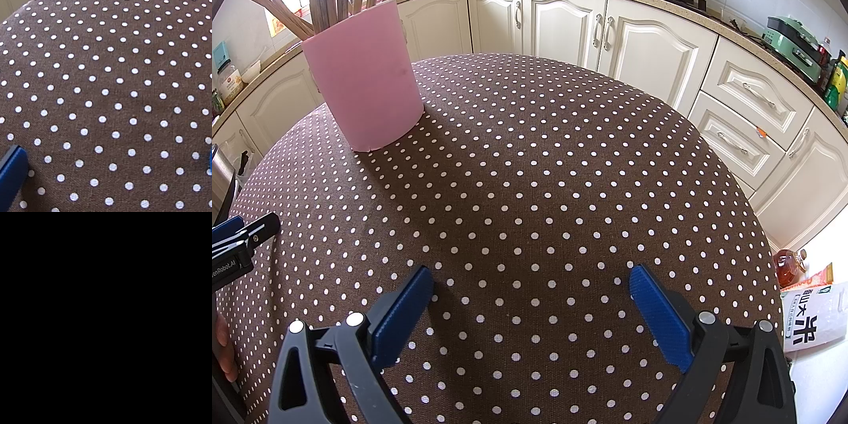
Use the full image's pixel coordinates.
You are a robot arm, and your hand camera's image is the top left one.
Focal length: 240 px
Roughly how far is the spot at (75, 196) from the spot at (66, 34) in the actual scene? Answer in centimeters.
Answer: Roughly 10.7 centimeters.
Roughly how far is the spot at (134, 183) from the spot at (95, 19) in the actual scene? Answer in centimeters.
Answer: Roughly 11.8 centimeters.
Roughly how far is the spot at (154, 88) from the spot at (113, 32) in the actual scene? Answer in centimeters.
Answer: Roughly 5.2 centimeters.
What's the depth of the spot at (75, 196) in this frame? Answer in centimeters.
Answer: Roughly 10.5 centimeters.
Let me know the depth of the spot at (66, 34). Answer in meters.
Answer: Roughly 0.160 meters.
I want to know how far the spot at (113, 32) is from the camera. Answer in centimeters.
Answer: Roughly 15.9 centimeters.
